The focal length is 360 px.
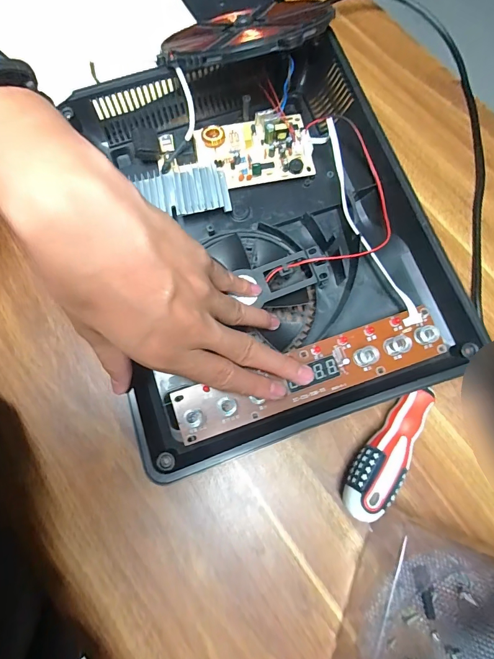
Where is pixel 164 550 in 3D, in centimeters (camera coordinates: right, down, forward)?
(-6.6, 17.6, 29.3)

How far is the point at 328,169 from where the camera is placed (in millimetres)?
346

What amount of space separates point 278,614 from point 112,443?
18.6cm

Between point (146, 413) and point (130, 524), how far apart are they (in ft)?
0.33

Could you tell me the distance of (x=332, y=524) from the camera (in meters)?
0.30

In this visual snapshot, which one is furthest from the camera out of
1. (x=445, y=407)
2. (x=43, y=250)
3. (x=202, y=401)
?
(x=445, y=407)

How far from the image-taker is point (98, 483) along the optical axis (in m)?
0.30

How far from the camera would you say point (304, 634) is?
28.6 centimetres

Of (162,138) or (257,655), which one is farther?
(162,138)

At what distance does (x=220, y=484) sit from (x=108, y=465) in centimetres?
9.6

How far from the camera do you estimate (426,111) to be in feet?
1.24

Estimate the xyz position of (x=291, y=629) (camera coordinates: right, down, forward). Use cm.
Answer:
(3.3, 22.8, 28.7)

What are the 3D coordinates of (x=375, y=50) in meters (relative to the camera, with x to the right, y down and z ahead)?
(0.137, -0.299, 0.376)

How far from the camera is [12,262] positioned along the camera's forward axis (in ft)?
1.10

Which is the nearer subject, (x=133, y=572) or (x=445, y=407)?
(x=133, y=572)

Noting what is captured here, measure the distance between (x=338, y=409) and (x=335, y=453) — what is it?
0.211ft

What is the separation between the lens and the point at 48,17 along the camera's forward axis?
0.43 metres

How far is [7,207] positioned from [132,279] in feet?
0.20

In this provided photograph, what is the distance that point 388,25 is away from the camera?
0.38 m

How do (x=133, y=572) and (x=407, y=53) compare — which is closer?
(x=133, y=572)

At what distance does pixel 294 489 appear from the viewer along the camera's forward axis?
303 mm

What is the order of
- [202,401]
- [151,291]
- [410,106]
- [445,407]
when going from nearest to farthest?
[151,291] → [202,401] → [445,407] → [410,106]

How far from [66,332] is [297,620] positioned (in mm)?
302
